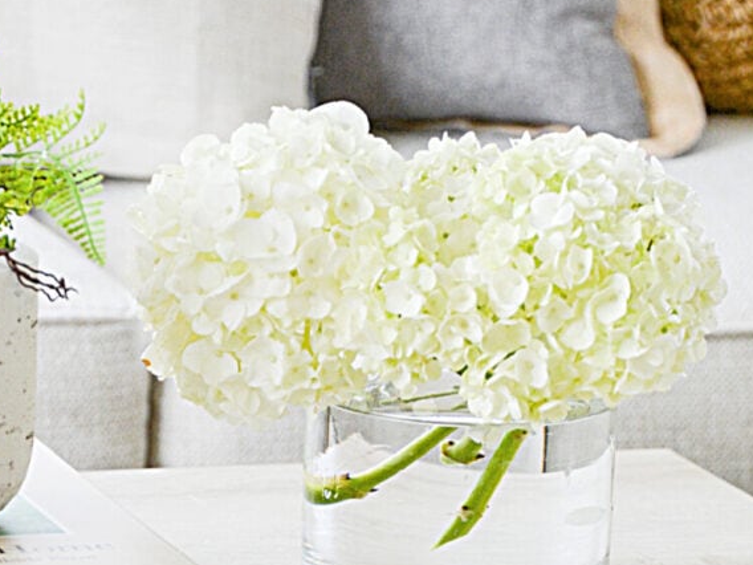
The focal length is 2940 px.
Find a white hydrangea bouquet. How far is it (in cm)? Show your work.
Pixel: (422, 277)
Opposite edges: (137, 269), (723, 289)
Span in the image = sqrt((723 - 137)^2 + (289 - 269)^2) = 586 px
Physical span: about 28.0 cm
Depth = focal length * physical span / span in the image = 2940 * 28.0 / 586 = 140.5 cm
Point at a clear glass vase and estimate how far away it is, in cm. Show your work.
Pixel: (451, 528)
Opposite edges: (305, 517), (609, 533)
Span in the image = sqrt((609 - 305)^2 + (533 - 517)^2) = 304 px
Physical span: about 15.1 cm
Depth = focal length * physical span / span in the image = 2940 * 15.1 / 304 = 146.0 cm
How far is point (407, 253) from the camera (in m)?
1.383
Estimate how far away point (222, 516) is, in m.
1.662
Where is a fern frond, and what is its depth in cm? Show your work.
Pixel: (78, 208)
Opposite edges: (64, 165), (96, 261)
Span in the image = sqrt((96 - 64)^2 + (261 - 165)^2) = 101 px
Physical span: about 5.0 cm
Depth = focal length * physical span / span in the image = 2940 * 5.0 / 101 = 145.5 cm
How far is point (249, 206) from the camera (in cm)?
140.5
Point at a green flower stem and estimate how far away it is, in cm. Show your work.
Pixel: (375, 474)
Opposite edges: (309, 502), (452, 431)
Span in the image = sqrt((452 - 309)^2 + (502 - 431)^2) = 160 px
Physical span: about 8.0 cm
Depth = focal length * physical span / span in the image = 2940 * 8.0 / 160 = 147.0 cm
